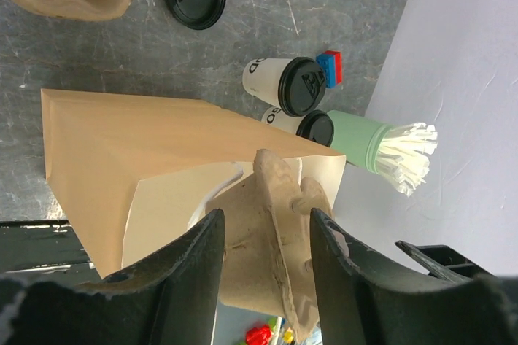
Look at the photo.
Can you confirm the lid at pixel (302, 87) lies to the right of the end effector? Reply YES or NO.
YES.
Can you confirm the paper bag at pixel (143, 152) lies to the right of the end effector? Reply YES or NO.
NO.
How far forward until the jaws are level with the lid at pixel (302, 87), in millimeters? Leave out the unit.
318
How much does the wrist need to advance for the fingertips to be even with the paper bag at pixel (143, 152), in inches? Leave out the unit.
2.6
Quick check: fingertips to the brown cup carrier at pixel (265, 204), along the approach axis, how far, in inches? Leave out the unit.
0.5
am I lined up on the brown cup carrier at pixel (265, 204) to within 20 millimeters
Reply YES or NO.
YES.
